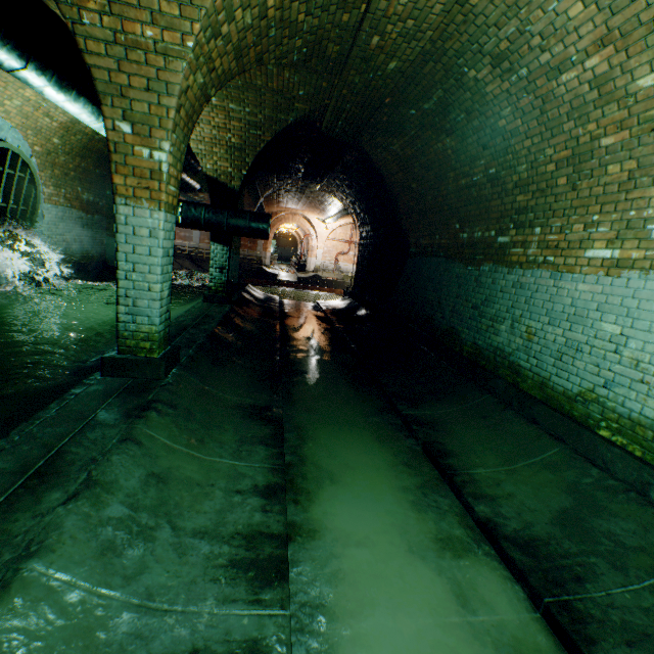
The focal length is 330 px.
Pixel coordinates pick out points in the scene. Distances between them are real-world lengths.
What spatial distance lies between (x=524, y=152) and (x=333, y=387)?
14.0 feet

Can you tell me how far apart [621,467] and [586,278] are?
194 centimetres

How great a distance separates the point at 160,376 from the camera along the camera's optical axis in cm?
361

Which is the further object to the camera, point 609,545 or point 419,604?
point 609,545

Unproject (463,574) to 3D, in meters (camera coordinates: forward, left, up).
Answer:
(2.36, -0.98, -1.79)

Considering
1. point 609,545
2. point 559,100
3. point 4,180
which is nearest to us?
point 609,545

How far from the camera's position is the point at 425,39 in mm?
3900

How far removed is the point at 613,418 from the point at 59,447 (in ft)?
15.8

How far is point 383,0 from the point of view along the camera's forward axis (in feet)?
11.2

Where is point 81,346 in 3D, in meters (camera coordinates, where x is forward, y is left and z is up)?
(5.17, 3.89, -0.32)

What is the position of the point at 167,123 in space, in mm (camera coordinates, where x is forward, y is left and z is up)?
(3070, 1502, 1914)

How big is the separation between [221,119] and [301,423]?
249 inches

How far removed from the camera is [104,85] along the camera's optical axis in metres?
2.90

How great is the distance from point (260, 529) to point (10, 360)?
15.7 feet

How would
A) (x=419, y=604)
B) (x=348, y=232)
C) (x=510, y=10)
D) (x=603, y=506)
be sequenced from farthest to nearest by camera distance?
(x=348, y=232) → (x=510, y=10) → (x=603, y=506) → (x=419, y=604)

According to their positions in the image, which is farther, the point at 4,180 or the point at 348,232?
the point at 348,232

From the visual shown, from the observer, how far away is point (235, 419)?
143 inches

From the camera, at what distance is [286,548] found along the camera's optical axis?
222 centimetres

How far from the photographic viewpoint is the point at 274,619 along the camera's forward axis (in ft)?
5.84

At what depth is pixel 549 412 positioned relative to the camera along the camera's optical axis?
381 cm

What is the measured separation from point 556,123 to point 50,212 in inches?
451

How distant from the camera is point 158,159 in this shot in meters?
3.17

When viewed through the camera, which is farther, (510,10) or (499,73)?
(499,73)
